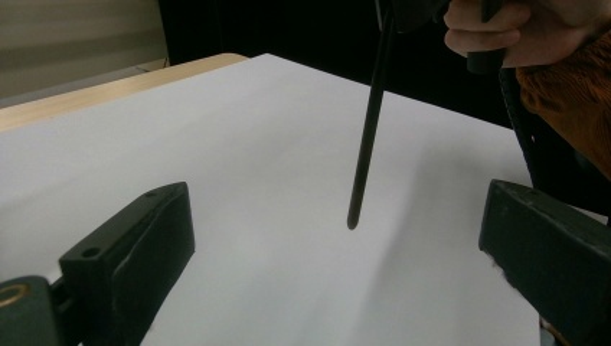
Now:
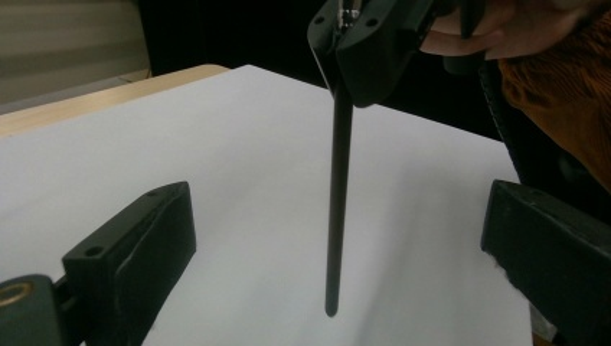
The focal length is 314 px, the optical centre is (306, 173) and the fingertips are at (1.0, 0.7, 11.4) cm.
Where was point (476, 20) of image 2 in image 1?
[492, 6]
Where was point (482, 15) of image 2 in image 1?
[499, 6]
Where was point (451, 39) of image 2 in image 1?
[474, 35]
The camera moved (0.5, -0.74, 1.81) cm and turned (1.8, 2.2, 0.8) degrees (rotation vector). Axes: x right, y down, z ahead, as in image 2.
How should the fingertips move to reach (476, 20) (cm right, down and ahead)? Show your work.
Match in image 1: (492, 6)
Lens distortion: small
Without the rotation = (492, 6) rotated by (-1.8, -2.2, -0.8) degrees = (471, 19)
Disparity in x = 471 − 476 = -5 px, too small to triangulate
Depth ≈ 13.3 cm
Right of the camera = (x − centre x) × depth / focal length = (476 − 306) × 13.3 / 314 = 7.2 cm
Down from the camera = (y − centre y) × depth / focal length = (20 − 173) × 13.3 / 314 = -6.5 cm
From the fingertips = (right, down, depth) − fingertips = (7.2, -6.5, 13.3) − (1.0, 0.7, 11.4) = (6.2, -7.2, 1.9) cm
Is that point where the fingertips would close? no
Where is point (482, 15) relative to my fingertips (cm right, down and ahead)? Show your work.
Match in image 1: (499, 6)
Lens distortion: small
Without the rotation = (499, 6) rotated by (-1.8, -2.2, -0.8) degrees = (478, 19)
Disparity in x = 478 − 482 = -4 px, too small to triangulate
Depth ≈ 13.7 cm
Right of the camera ≈ 7.8 cm
Down from the camera ≈ -7.0 cm
From the fingertips = (right, down, depth) − fingertips = (7.8, -7.0, 13.7) − (1.0, 0.7, 11.4) = (6.8, -7.7, 2.3) cm
Is that point where the fingertips would close? no
